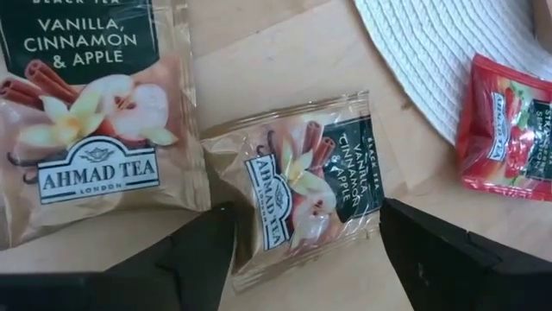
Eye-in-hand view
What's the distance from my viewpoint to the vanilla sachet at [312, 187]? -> That's 0.100 m.
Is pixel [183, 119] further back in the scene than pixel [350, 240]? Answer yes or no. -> No
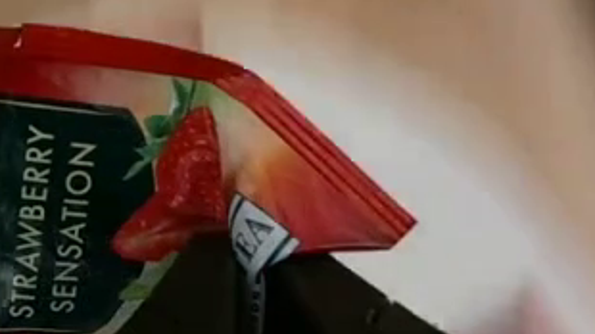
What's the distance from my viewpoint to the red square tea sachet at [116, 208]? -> That's 0.100 m.
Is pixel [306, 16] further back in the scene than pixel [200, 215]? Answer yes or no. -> Yes
